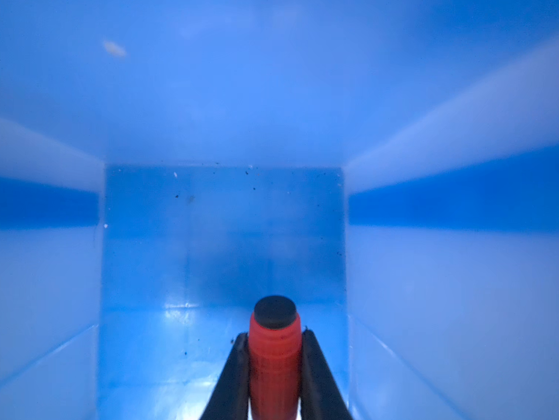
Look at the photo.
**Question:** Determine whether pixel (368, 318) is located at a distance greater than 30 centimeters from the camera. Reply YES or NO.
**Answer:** NO

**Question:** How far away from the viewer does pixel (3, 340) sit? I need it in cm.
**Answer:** approx. 7.5 centimeters

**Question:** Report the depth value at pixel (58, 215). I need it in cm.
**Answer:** approx. 9.5 centimeters

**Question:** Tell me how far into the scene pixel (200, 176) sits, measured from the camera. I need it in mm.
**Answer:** approx. 130 millimeters

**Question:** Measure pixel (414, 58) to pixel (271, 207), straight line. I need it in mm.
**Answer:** approx. 97 millimeters

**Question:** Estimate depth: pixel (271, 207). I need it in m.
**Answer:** approx. 0.134 meters

